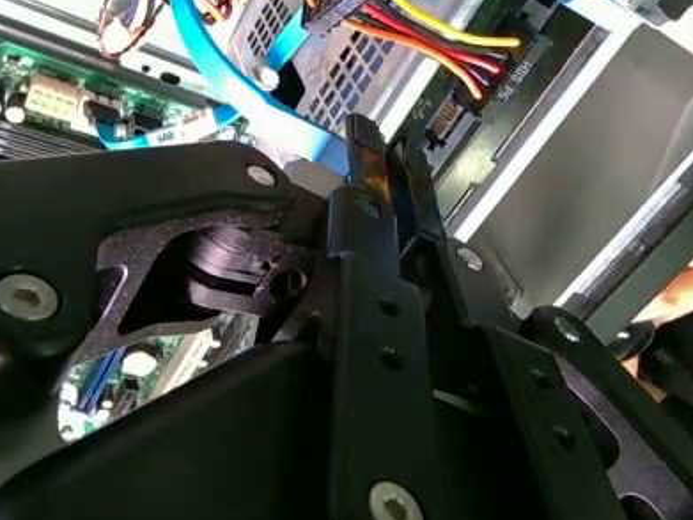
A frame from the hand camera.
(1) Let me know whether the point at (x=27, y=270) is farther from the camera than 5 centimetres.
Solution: Yes.
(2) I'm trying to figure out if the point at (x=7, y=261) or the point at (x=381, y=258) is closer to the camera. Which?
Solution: The point at (x=7, y=261).
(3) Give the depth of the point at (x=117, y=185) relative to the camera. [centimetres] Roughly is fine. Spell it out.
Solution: Nine centimetres.
